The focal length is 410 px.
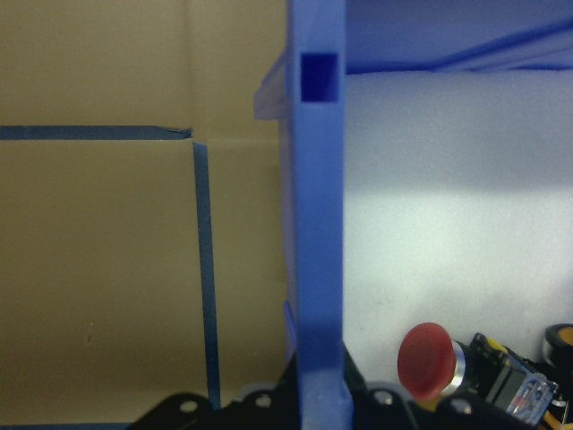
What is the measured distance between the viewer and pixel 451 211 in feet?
0.776

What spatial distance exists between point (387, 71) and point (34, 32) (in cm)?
23.9

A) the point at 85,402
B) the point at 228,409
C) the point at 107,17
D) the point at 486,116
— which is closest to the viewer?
the point at 228,409

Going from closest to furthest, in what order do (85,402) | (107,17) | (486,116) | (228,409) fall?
(228,409), (486,116), (107,17), (85,402)

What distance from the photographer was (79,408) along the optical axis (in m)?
0.339

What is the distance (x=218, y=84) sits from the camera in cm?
29.4

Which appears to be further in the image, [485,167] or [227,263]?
[227,263]

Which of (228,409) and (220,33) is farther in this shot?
(220,33)

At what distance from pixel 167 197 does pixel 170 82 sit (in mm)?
82

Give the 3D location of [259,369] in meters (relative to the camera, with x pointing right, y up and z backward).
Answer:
(-0.025, -0.128, -0.341)

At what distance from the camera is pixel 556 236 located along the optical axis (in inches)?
9.76

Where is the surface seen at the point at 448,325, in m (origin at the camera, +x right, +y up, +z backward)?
(0.096, -0.068, -0.251)

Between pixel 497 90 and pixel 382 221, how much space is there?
94 millimetres

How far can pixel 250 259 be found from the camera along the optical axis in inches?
12.65

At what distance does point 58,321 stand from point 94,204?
0.325 feet

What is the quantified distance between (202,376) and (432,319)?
19.4 cm

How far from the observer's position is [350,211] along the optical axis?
9.18 inches

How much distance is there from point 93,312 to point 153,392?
8.3cm

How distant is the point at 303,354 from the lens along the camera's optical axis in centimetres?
10.8

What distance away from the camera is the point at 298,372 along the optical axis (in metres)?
0.111

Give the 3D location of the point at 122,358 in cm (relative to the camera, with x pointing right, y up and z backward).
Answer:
(-13.5, -11.6, -33.2)

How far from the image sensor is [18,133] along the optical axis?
0.294m

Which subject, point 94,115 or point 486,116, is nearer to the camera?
point 486,116
